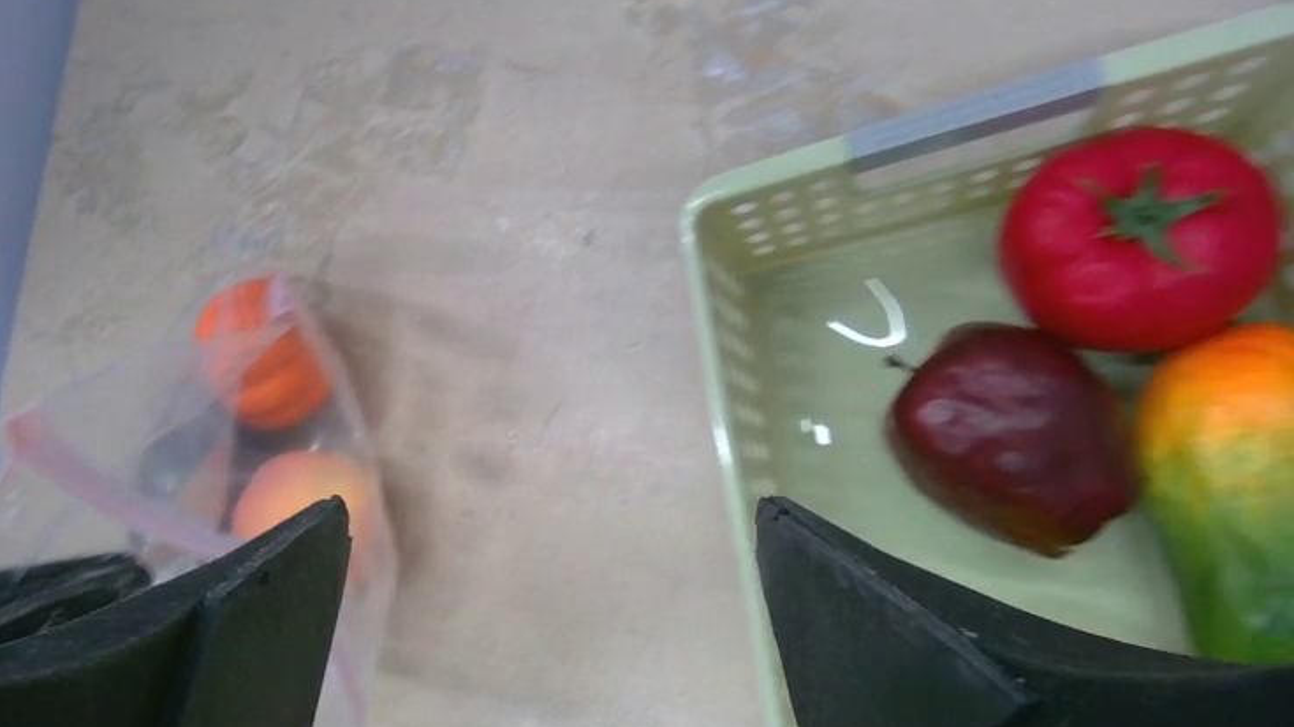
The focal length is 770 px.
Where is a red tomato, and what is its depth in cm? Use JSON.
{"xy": [1146, 215], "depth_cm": 24.6}
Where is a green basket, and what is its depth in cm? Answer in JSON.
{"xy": [845, 229], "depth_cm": 33.1}
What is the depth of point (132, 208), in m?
0.55
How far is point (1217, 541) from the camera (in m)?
0.24
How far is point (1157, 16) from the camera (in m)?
0.31
